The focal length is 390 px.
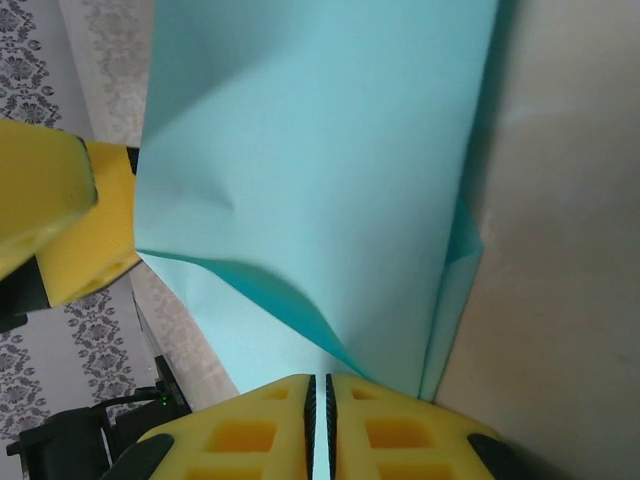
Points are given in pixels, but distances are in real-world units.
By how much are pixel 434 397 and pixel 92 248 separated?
0.344ft

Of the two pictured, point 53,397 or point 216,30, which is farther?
point 53,397

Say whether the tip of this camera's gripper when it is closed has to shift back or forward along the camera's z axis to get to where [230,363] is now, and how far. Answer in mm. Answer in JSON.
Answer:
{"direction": "forward", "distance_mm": 36}

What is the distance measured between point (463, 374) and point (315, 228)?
4.1cm

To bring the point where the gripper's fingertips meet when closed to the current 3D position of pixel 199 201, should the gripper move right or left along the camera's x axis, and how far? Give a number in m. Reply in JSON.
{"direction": "left", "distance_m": 0.035}

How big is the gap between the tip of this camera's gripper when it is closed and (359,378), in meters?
0.01

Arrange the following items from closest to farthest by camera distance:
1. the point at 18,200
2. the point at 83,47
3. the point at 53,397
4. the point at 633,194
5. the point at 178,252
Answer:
the point at 633,194
the point at 18,200
the point at 178,252
the point at 83,47
the point at 53,397

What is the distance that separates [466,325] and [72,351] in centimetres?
75.3

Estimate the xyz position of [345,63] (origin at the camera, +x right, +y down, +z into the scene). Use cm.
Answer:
(0.4, -3.2, 6.9)

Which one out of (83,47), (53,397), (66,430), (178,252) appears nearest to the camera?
(178,252)

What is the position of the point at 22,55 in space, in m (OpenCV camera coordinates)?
(-0.410, -0.260, 0.537)

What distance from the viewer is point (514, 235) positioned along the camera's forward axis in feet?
0.17

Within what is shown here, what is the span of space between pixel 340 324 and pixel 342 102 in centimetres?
4.7

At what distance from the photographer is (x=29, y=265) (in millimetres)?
123

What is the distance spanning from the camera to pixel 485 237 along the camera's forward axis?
56 mm

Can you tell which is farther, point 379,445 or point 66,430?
point 66,430

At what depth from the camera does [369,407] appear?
72 millimetres

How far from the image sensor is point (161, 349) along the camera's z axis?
513 mm

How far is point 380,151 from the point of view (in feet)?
0.22

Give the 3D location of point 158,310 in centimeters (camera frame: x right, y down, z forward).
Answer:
(-17.4, 7.1, 42.3)

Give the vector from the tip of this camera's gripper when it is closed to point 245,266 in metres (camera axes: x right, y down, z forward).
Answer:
(-0.021, -0.029, 0.017)

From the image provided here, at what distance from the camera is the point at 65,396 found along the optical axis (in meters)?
0.66

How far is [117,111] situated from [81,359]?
0.52 m

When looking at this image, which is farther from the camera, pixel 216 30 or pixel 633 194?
pixel 216 30

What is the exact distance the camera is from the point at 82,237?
0.388 feet

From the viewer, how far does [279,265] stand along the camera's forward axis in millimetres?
100

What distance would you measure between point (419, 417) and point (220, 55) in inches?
3.56
